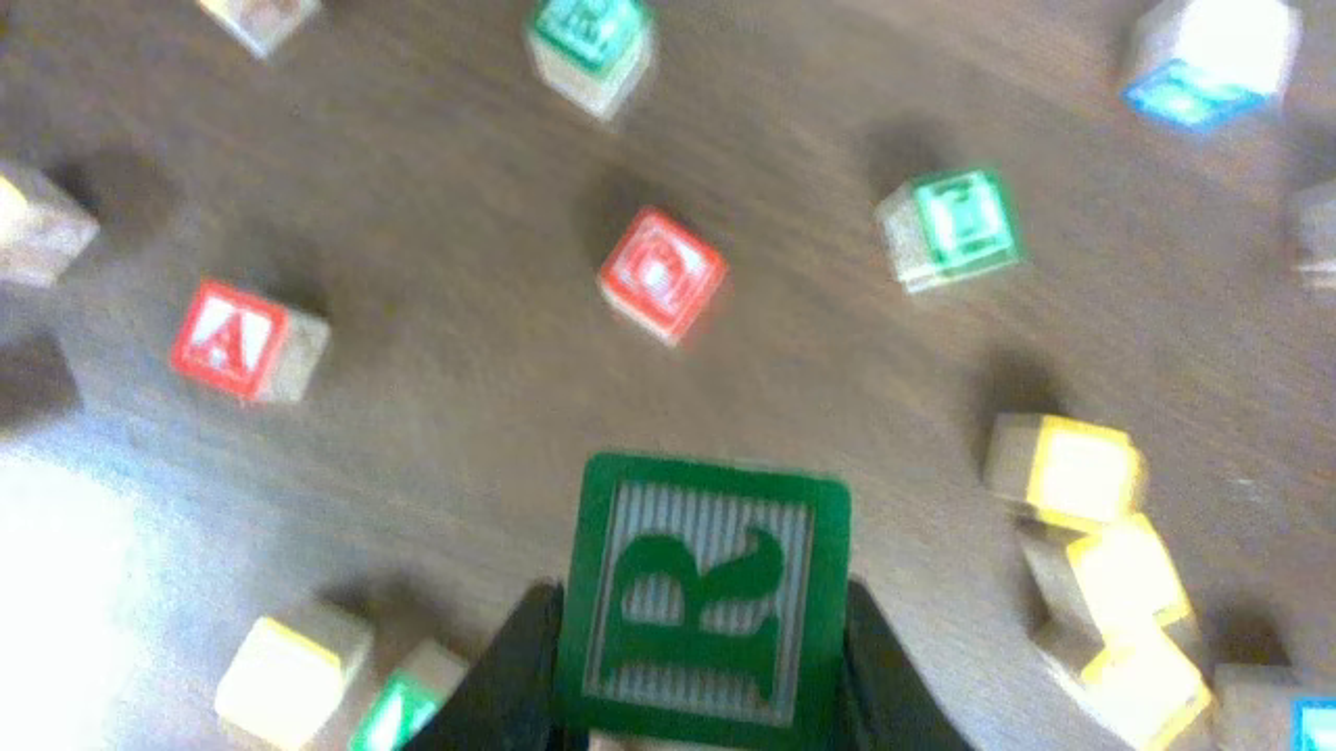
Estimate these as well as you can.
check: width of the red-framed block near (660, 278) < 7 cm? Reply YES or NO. YES
